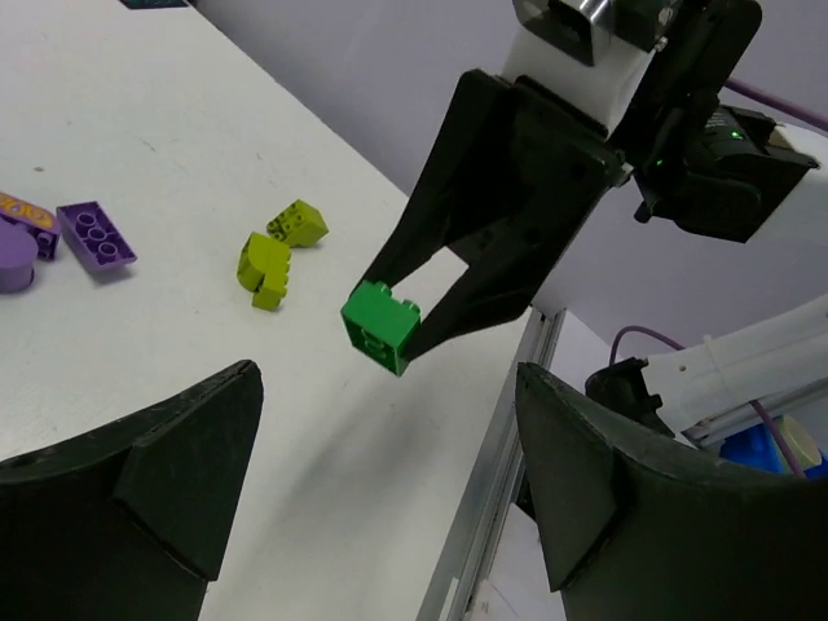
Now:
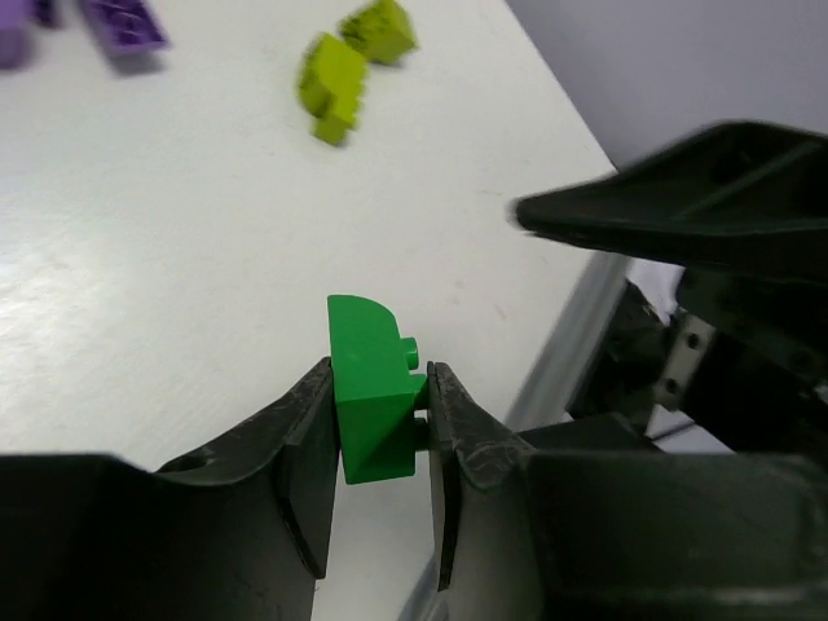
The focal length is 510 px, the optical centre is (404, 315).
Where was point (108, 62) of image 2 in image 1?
[90, 278]
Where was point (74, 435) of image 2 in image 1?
hidden
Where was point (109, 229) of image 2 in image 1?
[93, 396]
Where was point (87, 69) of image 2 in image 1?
[75, 284]
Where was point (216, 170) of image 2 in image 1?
[177, 341]
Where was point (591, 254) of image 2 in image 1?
[510, 364]
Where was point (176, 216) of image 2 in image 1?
[146, 380]
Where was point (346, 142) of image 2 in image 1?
[280, 307]
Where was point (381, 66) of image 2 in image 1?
[301, 249]
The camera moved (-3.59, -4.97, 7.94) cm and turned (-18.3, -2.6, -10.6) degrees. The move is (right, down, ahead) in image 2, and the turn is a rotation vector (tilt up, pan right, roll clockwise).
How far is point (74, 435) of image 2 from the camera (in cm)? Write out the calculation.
In image 1: hidden, so can't triangulate
Estimated depth ≈ 24.9 cm
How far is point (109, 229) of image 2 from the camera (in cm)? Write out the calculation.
In image 1: (93, 396)
Lens distortion: small
Corrected for the turn = (93, 396) rotated by (18.3, 2.6, 10.6) degrees = (124, 176)
Disparity in y = 176 - 229 = -53 px
Pixels from centre = 176 - 315 = -139 px
Depth = (focal length × move down - pixels from centre × move ahead) / disparity = (510 × (-4.97) - (-139) × 7.94) / (-53) = (-2534.7 - (-1103.66)) / (-53) = -1431.04 / (-53) = 27.0 cm
